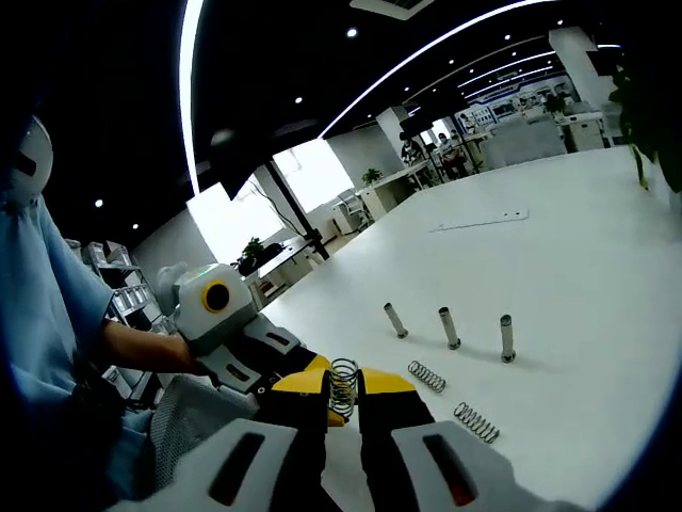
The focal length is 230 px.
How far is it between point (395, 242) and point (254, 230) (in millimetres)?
4189

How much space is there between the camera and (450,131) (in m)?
4.560

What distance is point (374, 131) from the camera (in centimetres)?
562.9

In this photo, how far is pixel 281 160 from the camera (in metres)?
4.619

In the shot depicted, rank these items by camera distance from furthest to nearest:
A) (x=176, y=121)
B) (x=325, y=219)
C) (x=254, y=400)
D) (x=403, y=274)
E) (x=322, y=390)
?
(x=325, y=219) > (x=176, y=121) > (x=403, y=274) > (x=254, y=400) > (x=322, y=390)

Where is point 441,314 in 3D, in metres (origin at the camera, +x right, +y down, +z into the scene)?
(0.103, 0.053, 0.220)

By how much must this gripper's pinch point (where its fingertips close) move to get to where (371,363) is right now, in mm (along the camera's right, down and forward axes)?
(33, 75, 165)

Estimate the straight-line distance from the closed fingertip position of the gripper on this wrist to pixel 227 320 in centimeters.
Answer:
11.7

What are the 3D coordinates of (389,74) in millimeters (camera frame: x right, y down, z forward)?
(803, -3434, 2919)

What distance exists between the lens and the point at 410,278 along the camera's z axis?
439mm

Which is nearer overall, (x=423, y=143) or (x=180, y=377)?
(x=180, y=377)

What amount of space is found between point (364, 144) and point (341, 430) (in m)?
6.332

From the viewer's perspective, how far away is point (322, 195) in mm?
5035

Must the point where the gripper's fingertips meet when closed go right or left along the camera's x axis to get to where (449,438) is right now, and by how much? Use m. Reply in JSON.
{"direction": "right", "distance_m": 0.026}

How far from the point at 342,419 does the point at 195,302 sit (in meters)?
0.138

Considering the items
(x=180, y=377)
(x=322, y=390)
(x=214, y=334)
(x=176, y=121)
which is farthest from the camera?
(x=176, y=121)

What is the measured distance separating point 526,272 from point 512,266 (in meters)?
0.035

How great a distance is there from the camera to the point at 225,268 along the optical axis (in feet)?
0.566

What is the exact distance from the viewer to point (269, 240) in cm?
444.0

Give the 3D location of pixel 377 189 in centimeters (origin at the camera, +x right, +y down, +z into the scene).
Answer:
(58.0, -133.0, 379.7)

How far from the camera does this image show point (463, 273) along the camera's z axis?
1.154 feet

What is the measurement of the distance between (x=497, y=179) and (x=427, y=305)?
690mm

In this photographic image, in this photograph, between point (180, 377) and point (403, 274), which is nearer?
point (180, 377)

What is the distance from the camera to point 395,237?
2.368ft

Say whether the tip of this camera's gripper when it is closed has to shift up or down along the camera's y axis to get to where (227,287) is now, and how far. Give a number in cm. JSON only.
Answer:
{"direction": "up", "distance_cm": 4.3}

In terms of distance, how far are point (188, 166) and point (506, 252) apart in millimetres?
4250

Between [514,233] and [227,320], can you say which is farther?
[514,233]
